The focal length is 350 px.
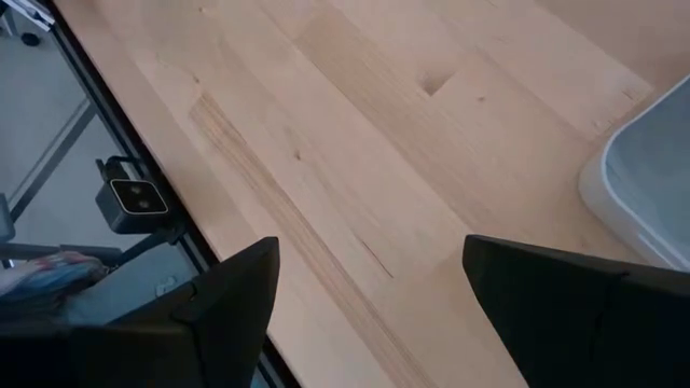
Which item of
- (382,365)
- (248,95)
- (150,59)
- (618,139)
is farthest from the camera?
(150,59)

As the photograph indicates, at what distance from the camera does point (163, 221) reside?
33.4 centimetres

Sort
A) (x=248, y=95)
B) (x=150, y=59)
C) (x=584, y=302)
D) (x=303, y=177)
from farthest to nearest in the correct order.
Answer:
(x=150, y=59), (x=248, y=95), (x=303, y=177), (x=584, y=302)

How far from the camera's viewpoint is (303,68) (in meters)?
0.310

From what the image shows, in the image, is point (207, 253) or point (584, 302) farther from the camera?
point (207, 253)

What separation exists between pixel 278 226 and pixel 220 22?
0.709 feet

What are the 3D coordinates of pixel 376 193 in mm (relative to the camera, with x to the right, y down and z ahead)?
(26, 0, 277)

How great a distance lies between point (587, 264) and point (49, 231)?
2.092 meters

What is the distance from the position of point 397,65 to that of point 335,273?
17.4cm

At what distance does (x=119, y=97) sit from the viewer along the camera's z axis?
15.74 inches

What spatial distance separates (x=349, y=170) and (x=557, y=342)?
22.7cm

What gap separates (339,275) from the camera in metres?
0.284

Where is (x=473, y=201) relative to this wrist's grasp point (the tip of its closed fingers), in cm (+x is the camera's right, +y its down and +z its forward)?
(8.3, -1.3, 14.1)

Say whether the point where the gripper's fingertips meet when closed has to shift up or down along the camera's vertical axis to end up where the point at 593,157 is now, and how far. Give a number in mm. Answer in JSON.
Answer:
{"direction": "up", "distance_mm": 40}

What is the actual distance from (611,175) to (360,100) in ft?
0.597

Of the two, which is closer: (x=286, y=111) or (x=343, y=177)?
(x=343, y=177)

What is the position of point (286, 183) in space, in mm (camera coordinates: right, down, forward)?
(-50, -8, 308)

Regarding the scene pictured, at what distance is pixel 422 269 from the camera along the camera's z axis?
26.1cm

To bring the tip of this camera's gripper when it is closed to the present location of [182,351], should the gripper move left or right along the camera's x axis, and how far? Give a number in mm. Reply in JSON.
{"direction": "left", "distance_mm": 36}

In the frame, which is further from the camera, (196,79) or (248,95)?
(196,79)

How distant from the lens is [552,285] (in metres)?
0.069

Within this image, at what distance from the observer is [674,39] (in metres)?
0.214

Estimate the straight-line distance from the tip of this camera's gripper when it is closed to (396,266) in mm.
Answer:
166

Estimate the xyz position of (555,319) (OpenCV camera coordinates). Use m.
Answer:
(0.042, 0.025, 0.068)

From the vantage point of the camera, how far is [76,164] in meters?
1.568

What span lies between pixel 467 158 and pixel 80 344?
250 mm

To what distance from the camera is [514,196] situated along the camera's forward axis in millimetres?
241
